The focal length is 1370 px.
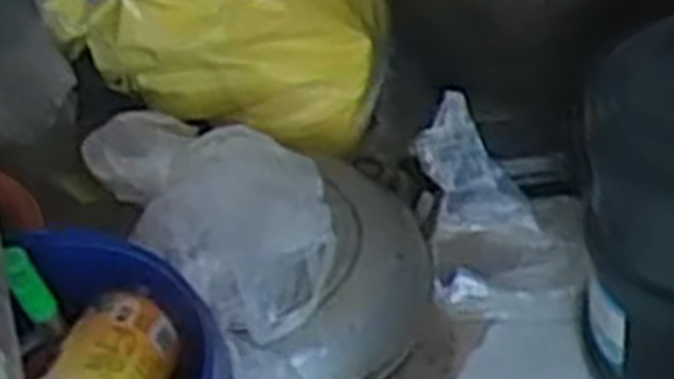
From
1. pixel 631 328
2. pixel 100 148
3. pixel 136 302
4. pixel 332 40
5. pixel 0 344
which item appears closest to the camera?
pixel 0 344

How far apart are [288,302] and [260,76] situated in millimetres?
302

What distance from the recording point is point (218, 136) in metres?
1.323

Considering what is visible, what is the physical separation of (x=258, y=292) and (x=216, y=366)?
269mm

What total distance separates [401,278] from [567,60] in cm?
28.6

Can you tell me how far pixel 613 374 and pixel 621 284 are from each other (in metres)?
0.134

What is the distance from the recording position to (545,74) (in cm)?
143.3

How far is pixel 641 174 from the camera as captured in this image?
110.2 cm

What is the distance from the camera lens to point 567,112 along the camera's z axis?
1464 mm

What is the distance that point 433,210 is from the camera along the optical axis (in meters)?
1.478

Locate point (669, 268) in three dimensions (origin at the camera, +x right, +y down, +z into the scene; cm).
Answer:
(28.2, 6.7, 115.9)

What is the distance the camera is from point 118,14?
1407 millimetres

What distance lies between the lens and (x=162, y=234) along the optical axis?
4.160 feet

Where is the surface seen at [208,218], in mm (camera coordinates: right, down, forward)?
(-118, 26, 1262)

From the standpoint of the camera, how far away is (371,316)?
133.3 cm

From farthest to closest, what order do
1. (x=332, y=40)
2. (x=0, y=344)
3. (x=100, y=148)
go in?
(x=332, y=40) → (x=100, y=148) → (x=0, y=344)

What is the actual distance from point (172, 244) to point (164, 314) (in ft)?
0.687

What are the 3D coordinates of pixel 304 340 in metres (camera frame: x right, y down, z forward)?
(-0.030, 0.139, 1.278)

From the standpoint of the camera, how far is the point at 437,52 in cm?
152.8

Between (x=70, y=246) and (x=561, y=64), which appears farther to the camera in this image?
(x=561, y=64)

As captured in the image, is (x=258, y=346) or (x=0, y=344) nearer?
(x=0, y=344)

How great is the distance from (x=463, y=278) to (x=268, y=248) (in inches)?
9.63

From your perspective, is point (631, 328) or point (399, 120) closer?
point (631, 328)
